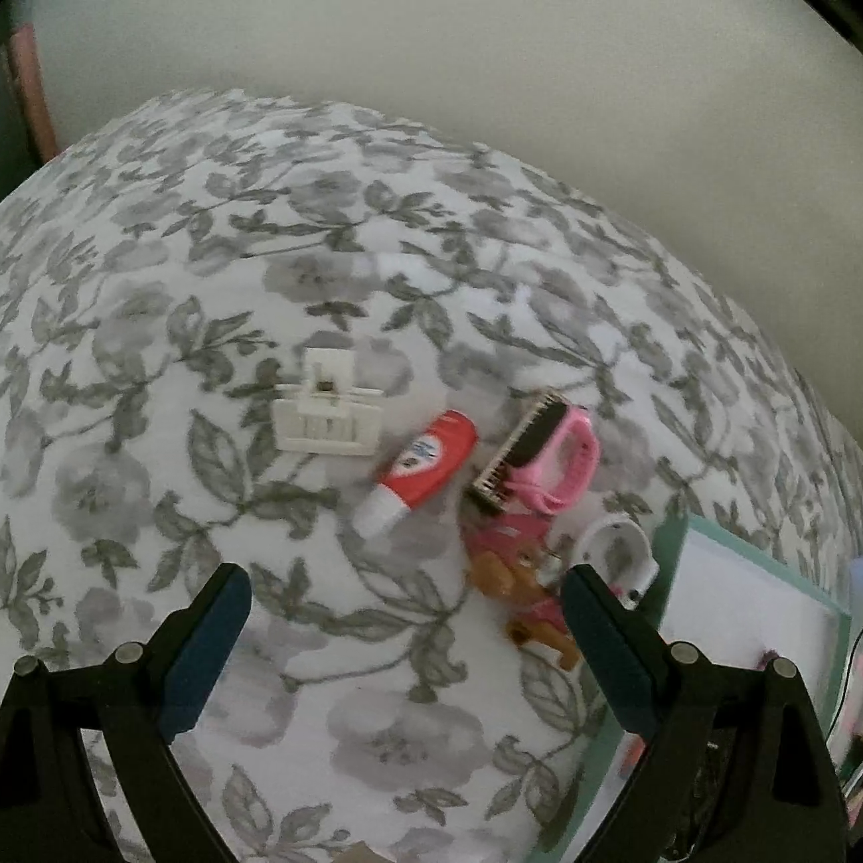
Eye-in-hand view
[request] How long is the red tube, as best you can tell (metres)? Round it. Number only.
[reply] 0.08
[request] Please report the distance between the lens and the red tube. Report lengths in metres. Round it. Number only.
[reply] 0.19
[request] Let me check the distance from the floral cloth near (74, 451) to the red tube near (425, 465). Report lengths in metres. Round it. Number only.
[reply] 0.21
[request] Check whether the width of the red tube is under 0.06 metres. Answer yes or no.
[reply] Yes.
